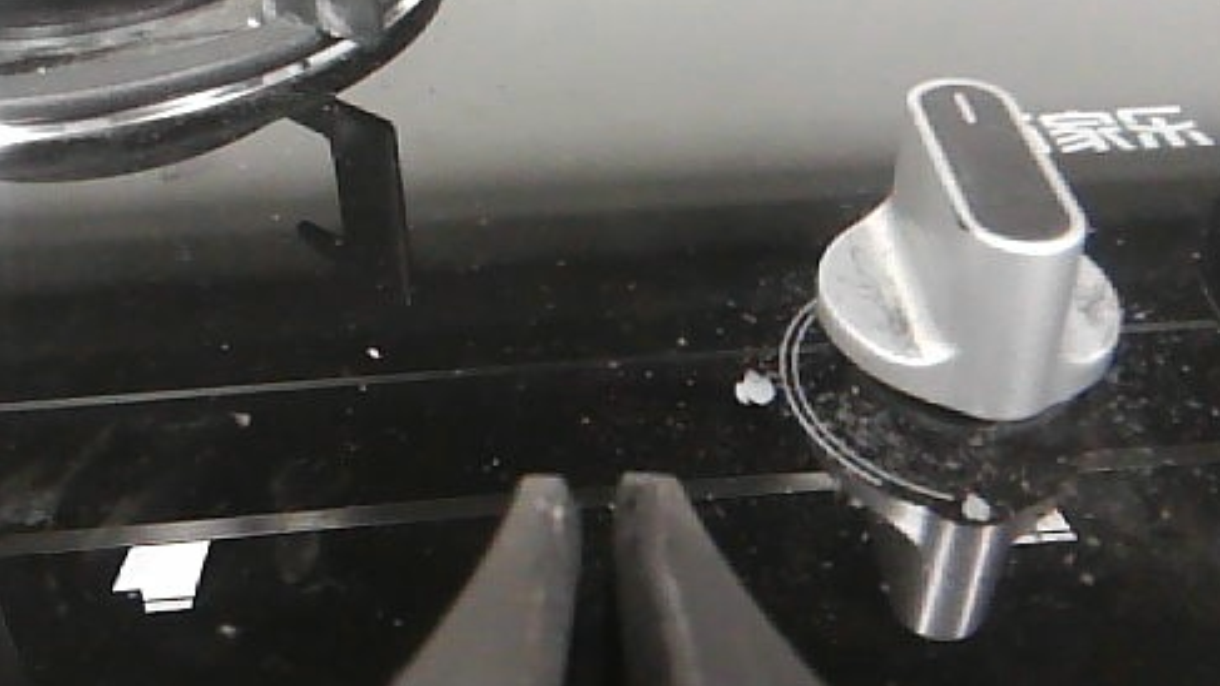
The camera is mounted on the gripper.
Going by the picture, should the silver knob be shifted right or left to make it more off-centre?
(1) right (2) left
(1)

Would the NumPy slice img[:, img.shape[1] // 2:] include the silver knob?
(1) yes (2) no
(1)

